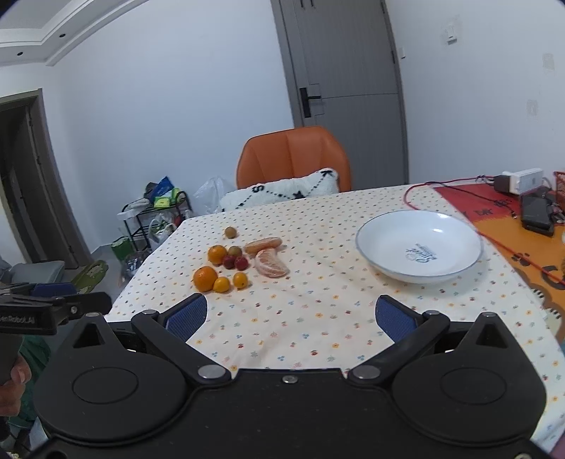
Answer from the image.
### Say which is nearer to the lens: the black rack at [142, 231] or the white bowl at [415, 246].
white bowl

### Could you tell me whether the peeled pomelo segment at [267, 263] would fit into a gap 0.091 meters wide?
yes

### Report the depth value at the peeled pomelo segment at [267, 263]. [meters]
0.428

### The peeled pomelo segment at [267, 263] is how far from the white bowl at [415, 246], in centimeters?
25.2

